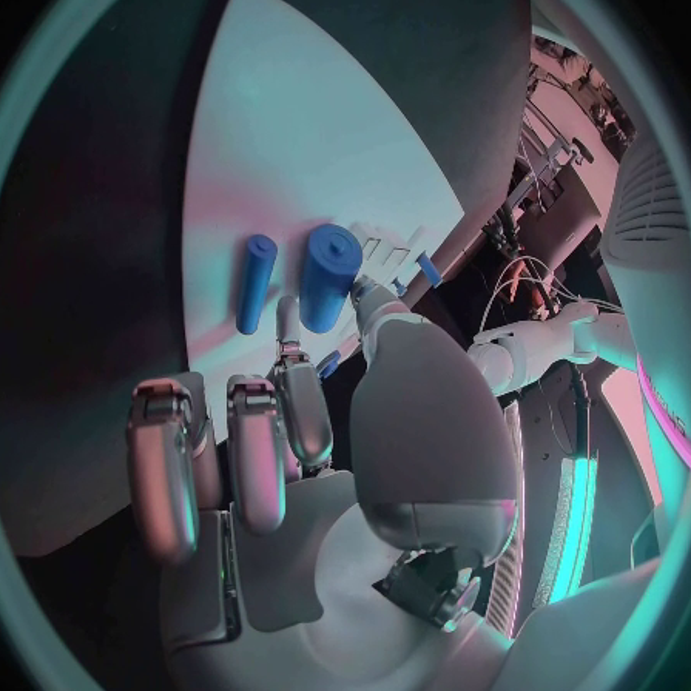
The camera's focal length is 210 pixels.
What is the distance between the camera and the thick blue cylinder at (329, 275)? 4.3 inches.
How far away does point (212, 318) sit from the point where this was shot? 4.2 inches.
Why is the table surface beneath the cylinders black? The surface beneath the cylinders is not black; it is white or pale.
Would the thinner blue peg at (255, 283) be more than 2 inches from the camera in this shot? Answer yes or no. Yes.
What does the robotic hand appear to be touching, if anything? The robotic hand's fingertips appear to be at or touching the wider of the two upright cylinders.
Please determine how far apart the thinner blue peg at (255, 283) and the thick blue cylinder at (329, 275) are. 1.6 inches.
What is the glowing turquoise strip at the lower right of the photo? It appears to be a strip of lighting.
